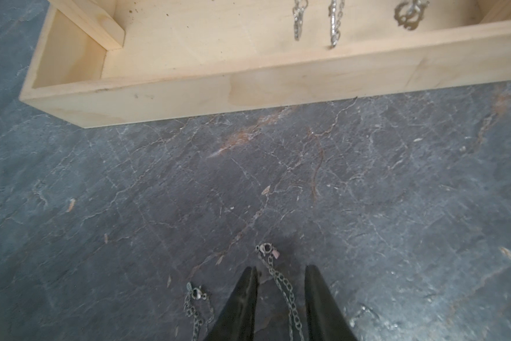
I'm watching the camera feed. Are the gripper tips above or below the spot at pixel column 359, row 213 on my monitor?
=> The gripper tips appear below the spot at pixel column 359, row 213 in the picture.
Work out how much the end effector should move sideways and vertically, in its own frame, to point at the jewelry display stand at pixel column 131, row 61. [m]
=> Move the gripper 0.121 m to the left and 0.090 m up.
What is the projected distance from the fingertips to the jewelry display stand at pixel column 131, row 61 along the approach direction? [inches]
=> Roughly 4.7 in.
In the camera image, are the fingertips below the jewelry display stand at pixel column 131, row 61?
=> Yes.
